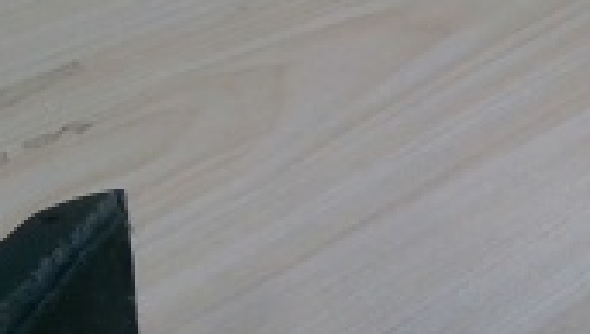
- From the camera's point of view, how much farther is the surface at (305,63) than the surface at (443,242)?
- 4.9 cm.
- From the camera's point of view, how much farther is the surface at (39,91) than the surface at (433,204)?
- 4.2 cm.
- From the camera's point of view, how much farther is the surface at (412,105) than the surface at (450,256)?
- 3.6 cm.
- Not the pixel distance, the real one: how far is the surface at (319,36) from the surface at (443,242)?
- 8.8 cm.
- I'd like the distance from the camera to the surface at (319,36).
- 23.8 cm.
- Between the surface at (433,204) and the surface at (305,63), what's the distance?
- 6.6 cm.
